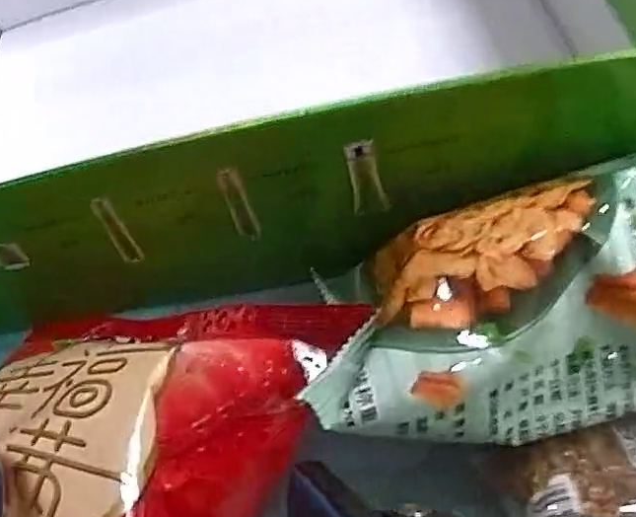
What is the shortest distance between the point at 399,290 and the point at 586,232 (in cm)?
4.3

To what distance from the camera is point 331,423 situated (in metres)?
0.144

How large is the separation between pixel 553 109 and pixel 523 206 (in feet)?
0.107

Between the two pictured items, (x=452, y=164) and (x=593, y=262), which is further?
(x=452, y=164)

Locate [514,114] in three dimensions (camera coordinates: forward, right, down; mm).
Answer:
(177, 50, -35)

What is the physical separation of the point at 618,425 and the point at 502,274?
0.045 m

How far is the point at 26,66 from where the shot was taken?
331 mm

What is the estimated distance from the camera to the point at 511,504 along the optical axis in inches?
6.57

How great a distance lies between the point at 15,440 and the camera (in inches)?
5.93

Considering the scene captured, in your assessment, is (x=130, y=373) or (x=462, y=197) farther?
(x=462, y=197)

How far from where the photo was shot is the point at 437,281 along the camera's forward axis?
0.501ft

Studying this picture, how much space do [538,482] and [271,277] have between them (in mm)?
107

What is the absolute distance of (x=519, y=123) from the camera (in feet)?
0.588

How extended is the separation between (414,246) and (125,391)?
0.073 meters

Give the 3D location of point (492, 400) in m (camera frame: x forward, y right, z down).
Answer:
(0.150, 0.038, 0.029)

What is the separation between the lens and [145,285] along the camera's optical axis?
0.222 meters

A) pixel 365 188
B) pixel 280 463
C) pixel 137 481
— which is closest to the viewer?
pixel 137 481

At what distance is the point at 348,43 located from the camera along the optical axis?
0.949ft

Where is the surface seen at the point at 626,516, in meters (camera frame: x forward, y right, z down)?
(0.137, 0.067, 0.051)

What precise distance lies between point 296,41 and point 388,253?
146mm

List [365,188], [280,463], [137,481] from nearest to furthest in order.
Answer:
[137,481], [280,463], [365,188]

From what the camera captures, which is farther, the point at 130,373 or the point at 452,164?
the point at 452,164

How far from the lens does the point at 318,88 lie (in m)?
0.276
